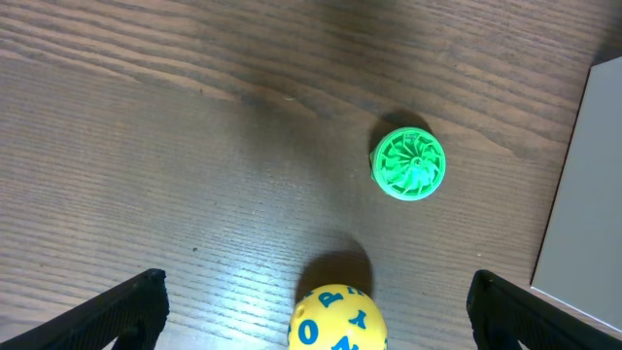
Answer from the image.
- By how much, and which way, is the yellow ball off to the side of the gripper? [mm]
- right by 14 mm
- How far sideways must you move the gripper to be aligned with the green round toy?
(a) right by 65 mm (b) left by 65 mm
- (a) right by 65 mm
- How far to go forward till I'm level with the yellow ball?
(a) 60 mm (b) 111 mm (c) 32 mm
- (a) 60 mm
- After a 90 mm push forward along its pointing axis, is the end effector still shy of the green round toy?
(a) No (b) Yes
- (b) Yes
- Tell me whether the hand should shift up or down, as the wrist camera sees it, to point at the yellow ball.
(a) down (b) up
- (a) down
